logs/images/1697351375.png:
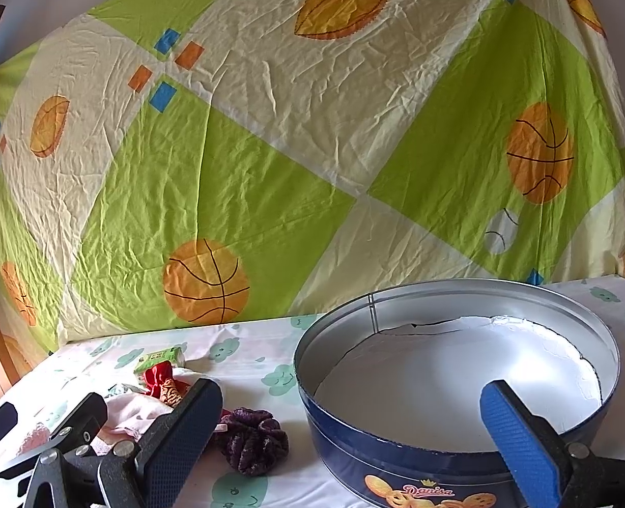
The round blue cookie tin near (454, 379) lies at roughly 25.3 cm from the camera.
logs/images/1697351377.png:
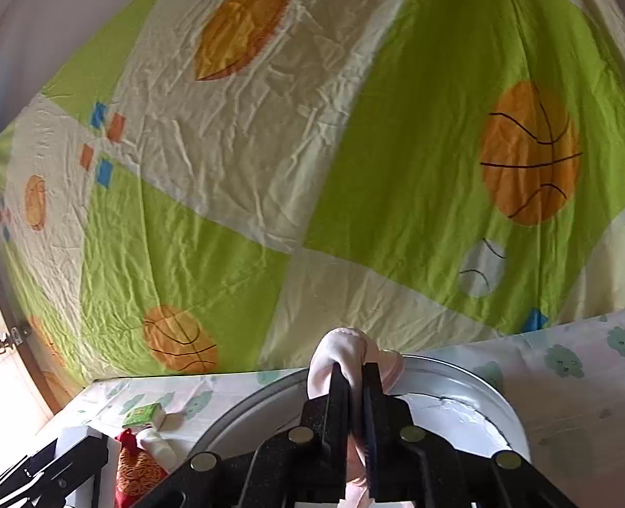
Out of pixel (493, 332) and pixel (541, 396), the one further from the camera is pixel (493, 332).
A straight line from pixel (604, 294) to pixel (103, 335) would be 85.9 cm long.
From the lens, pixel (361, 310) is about 39.6 cm away.
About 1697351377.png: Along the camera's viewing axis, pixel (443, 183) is 32.2 cm out.
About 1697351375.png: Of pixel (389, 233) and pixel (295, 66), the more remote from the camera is pixel (389, 233).
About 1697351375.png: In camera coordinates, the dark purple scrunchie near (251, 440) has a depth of 20.3 cm.
